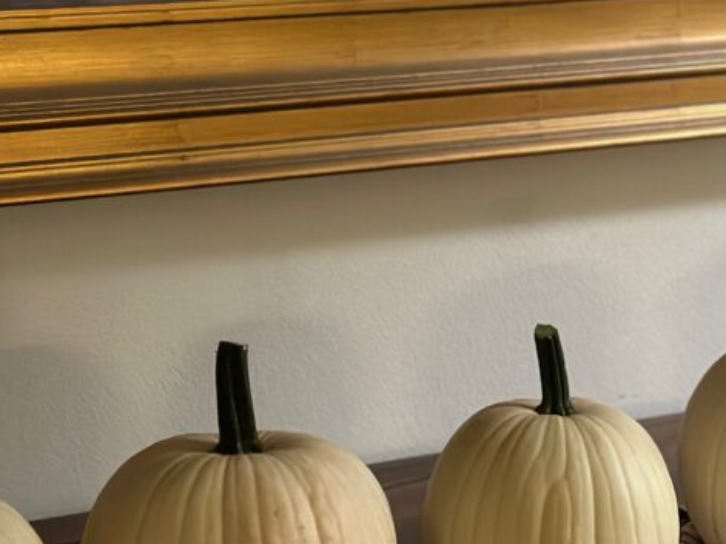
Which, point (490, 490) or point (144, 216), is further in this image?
point (144, 216)

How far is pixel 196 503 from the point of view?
730 mm

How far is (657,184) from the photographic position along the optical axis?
3.49 feet

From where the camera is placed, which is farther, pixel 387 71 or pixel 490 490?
pixel 387 71

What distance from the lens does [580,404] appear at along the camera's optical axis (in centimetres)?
82

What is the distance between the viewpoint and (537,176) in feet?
3.38

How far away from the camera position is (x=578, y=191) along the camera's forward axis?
1.05m

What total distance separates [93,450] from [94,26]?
0.26m

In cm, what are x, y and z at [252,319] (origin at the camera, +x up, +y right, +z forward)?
(-3, -7, 99)

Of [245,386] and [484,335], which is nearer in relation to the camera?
[245,386]

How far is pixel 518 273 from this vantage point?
1.05 meters

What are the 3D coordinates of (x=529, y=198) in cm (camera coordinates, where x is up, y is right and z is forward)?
(5, 11, 103)

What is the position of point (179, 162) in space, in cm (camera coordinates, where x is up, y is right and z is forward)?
(6, -10, 90)

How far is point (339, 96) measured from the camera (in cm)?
92

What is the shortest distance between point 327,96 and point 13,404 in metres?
0.25

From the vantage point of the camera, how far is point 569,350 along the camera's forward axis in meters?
1.07

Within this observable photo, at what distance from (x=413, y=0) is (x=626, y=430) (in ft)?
0.96

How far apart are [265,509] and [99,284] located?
0.86ft

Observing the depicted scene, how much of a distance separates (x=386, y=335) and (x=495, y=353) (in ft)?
0.27

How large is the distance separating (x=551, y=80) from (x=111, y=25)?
0.26m

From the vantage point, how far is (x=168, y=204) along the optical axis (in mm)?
948
